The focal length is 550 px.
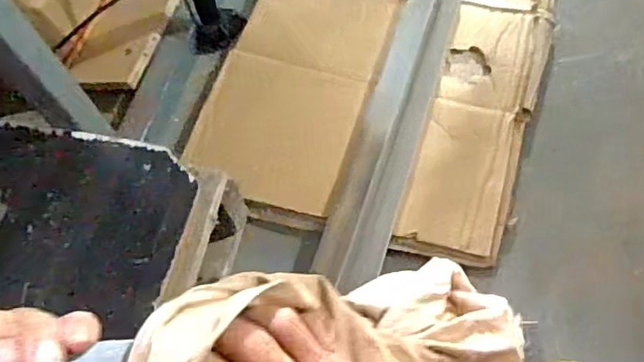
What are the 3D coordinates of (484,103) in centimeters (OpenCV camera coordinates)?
(23.9, -11.4, 79.4)

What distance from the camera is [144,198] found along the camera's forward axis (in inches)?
24.74

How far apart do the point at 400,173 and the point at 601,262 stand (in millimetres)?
312

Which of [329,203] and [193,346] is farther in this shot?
[329,203]

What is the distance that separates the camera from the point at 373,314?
39.3 cm

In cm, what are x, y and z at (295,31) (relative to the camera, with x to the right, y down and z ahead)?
(-3.5, -22.0, 86.0)

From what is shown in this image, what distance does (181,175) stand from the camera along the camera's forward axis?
2.072 feet

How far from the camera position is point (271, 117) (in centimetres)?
80.0

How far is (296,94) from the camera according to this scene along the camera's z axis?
2.667 ft

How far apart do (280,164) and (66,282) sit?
0.983 feet

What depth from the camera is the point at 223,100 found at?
2.638 ft

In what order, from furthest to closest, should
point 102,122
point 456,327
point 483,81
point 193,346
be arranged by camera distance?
1. point 483,81
2. point 102,122
3. point 456,327
4. point 193,346

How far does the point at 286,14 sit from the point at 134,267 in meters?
0.47

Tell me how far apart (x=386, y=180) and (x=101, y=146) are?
33.4 centimetres

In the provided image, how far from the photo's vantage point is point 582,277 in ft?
2.38

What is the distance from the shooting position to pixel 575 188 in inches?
30.17

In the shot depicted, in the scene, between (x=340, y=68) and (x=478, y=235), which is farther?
(x=340, y=68)

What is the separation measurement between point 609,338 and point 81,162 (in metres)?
0.68

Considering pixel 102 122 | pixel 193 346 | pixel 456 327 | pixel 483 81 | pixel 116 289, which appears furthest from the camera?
pixel 483 81

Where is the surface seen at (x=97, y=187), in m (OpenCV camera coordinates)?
(-0.232, 0.010, 0.629)

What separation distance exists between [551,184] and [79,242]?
0.61 meters

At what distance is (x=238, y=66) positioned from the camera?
820mm

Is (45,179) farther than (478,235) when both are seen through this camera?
No
